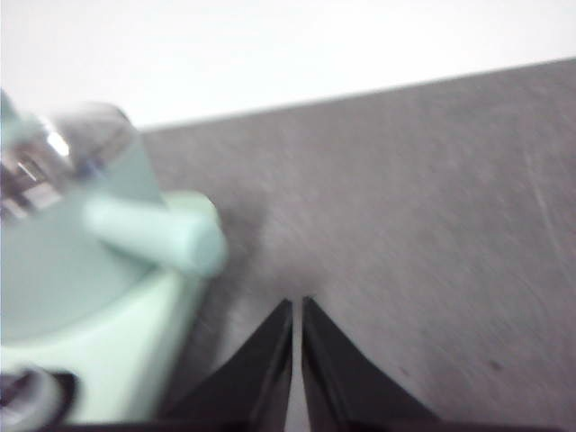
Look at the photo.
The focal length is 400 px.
Operator: please estimate depth for the spot at pixel <164, 290>
(Unit: centimetres)
Robot: Roughly 27.0 cm.
Operator: please estimate depth for the spot at pixel <396, 414>
(Unit: centimetres)
Robot: Roughly 6.7 cm.
Operator: please estimate depth for the spot at pixel <505, 69>
(Unit: centimetres)
Robot: Roughly 63.2 cm.
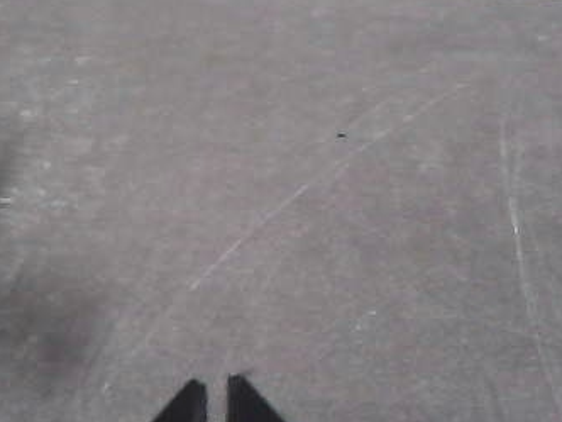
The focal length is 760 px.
Operator: please estimate depth for the spot at pixel <491, 195>
(Unit: centimetres)
Robot: Roughly 40.8 cm.
Operator: please estimate depth for the spot at pixel <374, 249>
(Unit: centimetres)
Robot: Roughly 35.8 cm.
Operator: please estimate depth for the spot at pixel <315, 288>
(Unit: centimetres)
Robot: Roughly 33.0 cm.
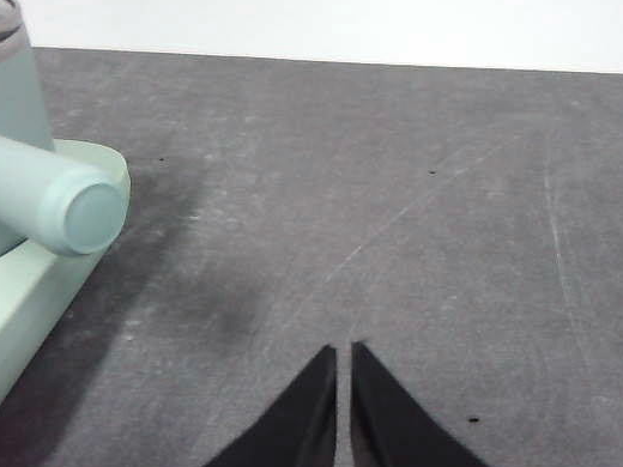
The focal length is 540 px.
Operator: please estimate depth for the spot at pixel <573, 367>
(Unit: centimetres)
Robot: Roughly 26.9 cm.
Operator: please estimate depth for the spot at pixel <138, 30>
(Unit: centimetres)
Robot: Roughly 68.2 cm.
Operator: please estimate depth for the spot at pixel <121, 35>
(Unit: centimetres)
Robot: Roughly 68.7 cm.
